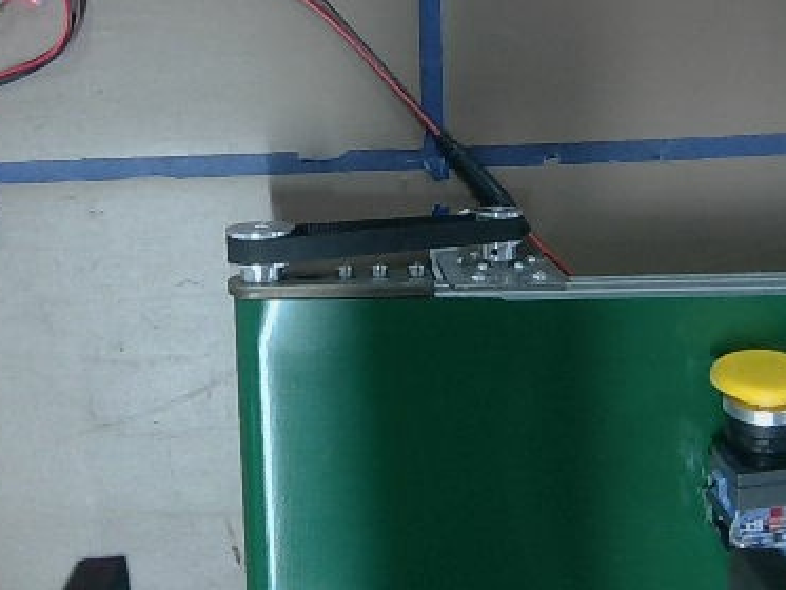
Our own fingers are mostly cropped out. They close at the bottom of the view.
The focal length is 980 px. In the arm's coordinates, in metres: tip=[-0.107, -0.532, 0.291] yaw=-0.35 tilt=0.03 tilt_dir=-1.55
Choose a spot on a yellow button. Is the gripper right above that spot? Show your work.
Yellow button: at (763, 378)
Spot straight below the gripper: (373, 287)
Offset right in the image ≈ 0.150 m
Offset up in the image ≈ -0.037 m
Image right, in the arm's axes = (cos(yaw), sin(yaw)) = (cos(-0.35), sin(-0.35)) = (0.939, -0.343)
Image up, in the arm's axes = (-sin(yaw), cos(yaw)) = (0.343, 0.939)
Move = offset right × image right + offset up × image up = 0.150 × (0.939, -0.343) + (-0.037) × (0.343, 0.939) = (0.128, -0.086) m
Target = tip + move = (-0.107, -0.532) + (0.128, -0.086) = (0.021, -0.618) m
Distance to move = √(0.128² + (-0.086)²) = 0.154 m
Lined up (within 0.02 m)? 0.154 ≥ 0.02, so no
